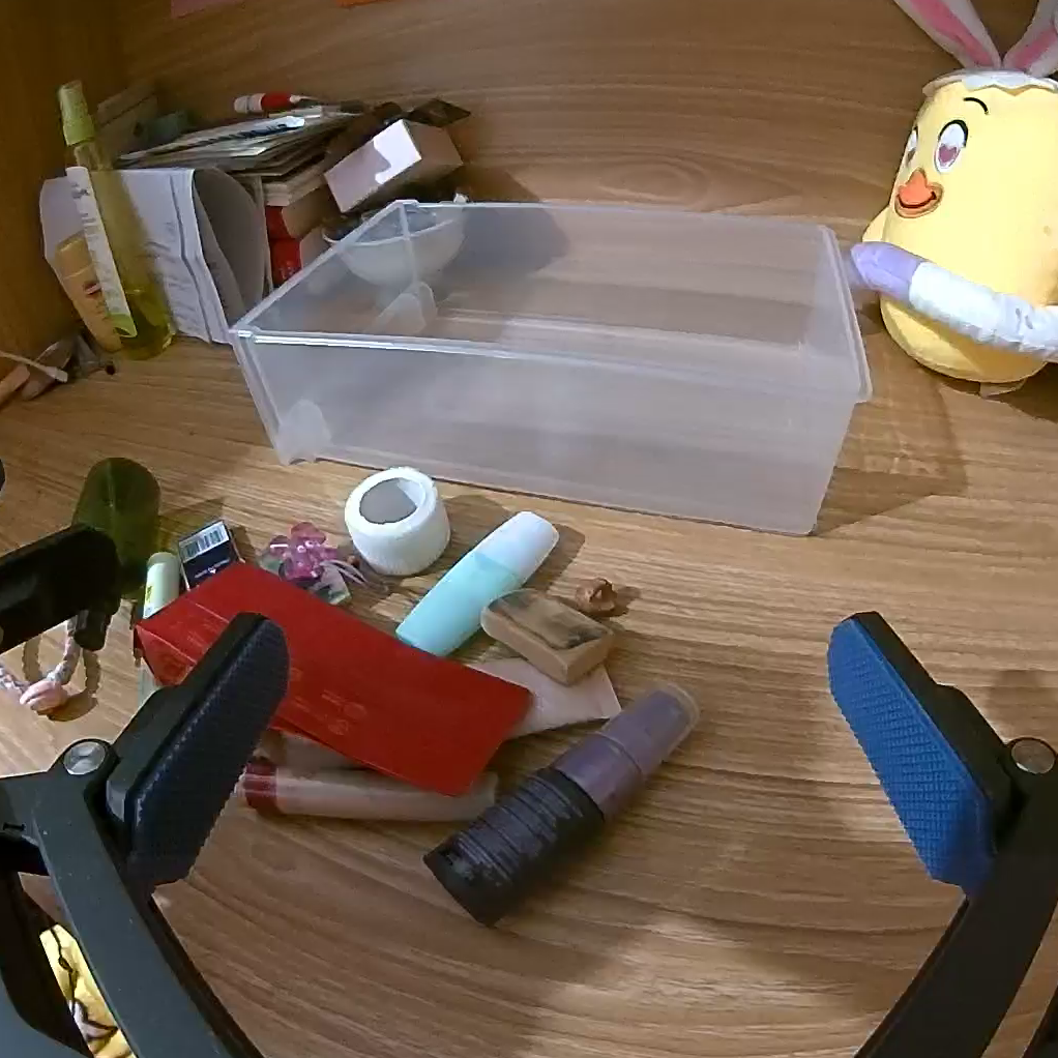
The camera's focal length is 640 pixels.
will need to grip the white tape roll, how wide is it 0.037 m
